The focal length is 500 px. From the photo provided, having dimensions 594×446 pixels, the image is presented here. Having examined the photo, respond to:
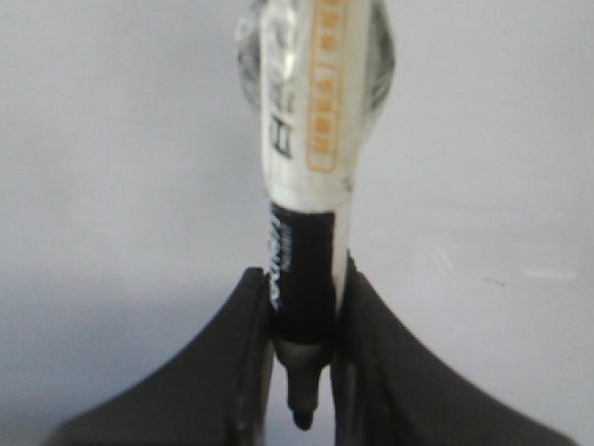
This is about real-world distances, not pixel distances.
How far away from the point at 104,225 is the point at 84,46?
62 mm

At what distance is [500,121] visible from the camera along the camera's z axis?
0.150m

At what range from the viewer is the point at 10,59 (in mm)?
153

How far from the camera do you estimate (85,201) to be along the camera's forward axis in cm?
17.5

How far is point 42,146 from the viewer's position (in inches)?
6.54

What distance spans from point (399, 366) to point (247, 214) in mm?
101

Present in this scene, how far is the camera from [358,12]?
3.00 inches

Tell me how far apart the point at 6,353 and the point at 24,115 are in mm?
110

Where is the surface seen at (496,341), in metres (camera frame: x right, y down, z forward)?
(0.076, 0.045, 0.193)

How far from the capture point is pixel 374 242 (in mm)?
175

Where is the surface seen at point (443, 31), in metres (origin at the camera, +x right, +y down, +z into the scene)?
(0.042, -0.054, 0.139)

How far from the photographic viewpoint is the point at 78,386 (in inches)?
8.83

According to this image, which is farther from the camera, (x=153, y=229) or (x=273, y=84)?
(x=153, y=229)

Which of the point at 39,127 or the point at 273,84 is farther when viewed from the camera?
the point at 39,127

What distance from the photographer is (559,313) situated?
7.22 inches

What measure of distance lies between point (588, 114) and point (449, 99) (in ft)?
0.136

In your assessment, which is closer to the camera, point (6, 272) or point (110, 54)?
point (110, 54)

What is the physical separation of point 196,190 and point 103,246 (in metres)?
0.044

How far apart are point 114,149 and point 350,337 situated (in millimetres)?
106

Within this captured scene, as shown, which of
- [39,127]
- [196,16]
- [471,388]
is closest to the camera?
[471,388]

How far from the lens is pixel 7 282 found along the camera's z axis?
0.644 feet

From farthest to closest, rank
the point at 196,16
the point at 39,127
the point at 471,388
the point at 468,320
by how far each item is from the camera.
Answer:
the point at 468,320 > the point at 39,127 > the point at 196,16 > the point at 471,388

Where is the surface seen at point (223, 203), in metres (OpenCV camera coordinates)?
(-0.025, -0.007, 0.171)
